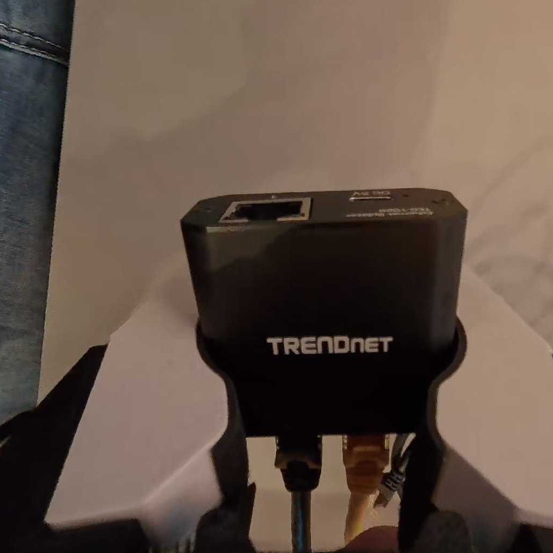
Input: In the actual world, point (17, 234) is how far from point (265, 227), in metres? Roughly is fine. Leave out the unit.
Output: 0.25
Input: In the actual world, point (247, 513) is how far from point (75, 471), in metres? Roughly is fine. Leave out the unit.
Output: 0.23
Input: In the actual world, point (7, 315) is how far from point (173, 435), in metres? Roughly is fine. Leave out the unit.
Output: 0.26
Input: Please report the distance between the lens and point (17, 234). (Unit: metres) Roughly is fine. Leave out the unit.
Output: 0.28
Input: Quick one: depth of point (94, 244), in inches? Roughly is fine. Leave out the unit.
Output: 10
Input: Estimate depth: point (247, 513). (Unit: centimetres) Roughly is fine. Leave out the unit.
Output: 27
